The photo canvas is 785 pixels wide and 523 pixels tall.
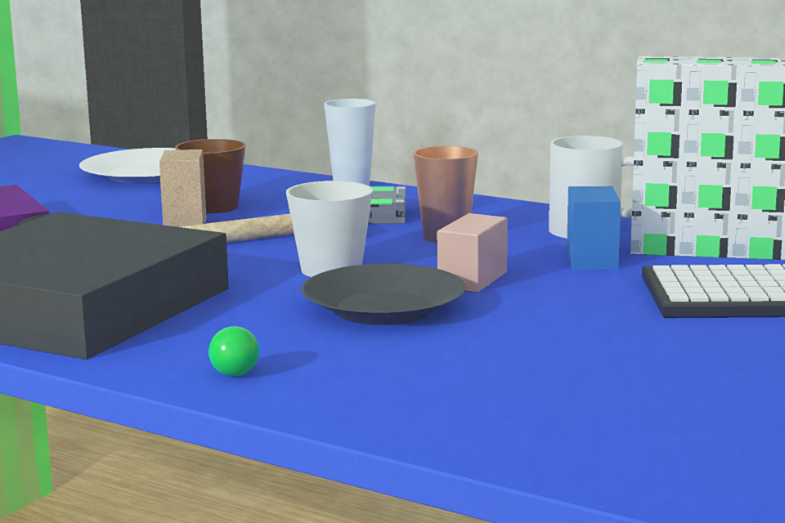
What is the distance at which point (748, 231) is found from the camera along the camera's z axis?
60.07 inches

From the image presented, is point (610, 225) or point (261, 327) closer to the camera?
point (261, 327)

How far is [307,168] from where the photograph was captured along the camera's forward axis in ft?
13.367

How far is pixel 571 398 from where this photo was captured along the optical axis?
115.5 cm

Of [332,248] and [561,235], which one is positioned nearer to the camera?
[332,248]

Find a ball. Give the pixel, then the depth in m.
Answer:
[234, 351], 1.189 m

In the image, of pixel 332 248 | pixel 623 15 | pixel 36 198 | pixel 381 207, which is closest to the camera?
pixel 332 248

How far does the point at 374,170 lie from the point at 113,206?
2.296m

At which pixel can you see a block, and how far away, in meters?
(593, 227), 1.490 meters

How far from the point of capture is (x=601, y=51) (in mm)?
3940

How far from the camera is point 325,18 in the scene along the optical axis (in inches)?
155.54

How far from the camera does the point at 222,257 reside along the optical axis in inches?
56.54

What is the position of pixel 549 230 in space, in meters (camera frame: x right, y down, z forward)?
(0.183, -0.036, 1.651)

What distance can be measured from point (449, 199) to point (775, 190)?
1.159 feet

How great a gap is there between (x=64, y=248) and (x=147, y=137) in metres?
1.788

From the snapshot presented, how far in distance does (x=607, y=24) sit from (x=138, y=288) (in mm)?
2817

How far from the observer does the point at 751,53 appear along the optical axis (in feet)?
12.864

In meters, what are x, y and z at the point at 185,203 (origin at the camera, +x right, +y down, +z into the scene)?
(-0.243, -0.067, 1.659)

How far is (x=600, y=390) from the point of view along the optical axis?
1.171m
